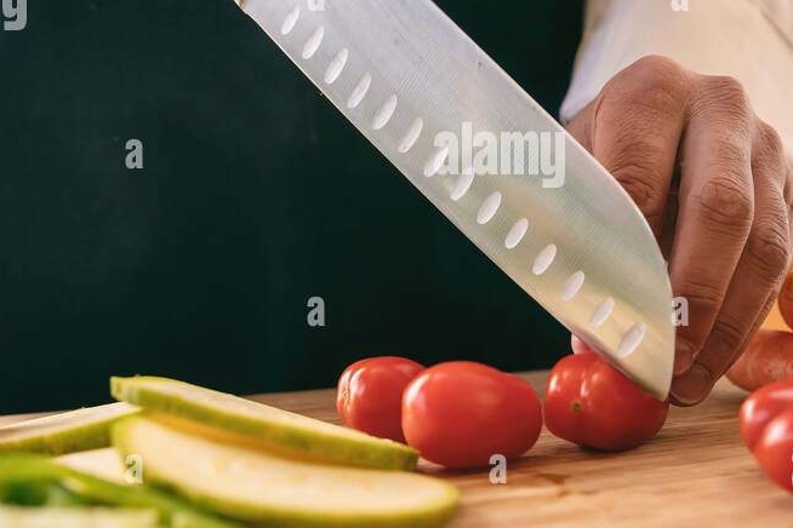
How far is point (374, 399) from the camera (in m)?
0.477
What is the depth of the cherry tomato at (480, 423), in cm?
43.8
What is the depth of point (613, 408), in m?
0.455
